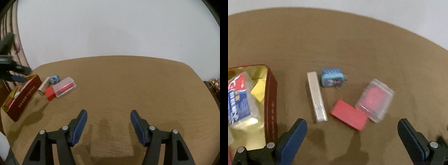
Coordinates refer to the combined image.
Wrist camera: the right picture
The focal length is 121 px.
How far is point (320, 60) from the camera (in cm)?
23.3
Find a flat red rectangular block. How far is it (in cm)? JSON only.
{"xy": [349, 115], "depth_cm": 18.5}
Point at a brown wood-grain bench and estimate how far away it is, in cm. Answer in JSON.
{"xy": [353, 41], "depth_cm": 27.9}
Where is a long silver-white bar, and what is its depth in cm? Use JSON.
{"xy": [316, 97], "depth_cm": 18.0}
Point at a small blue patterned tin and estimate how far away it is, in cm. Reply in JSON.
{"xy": [332, 78], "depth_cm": 19.3}
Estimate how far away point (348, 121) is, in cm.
18.1
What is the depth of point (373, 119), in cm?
20.5
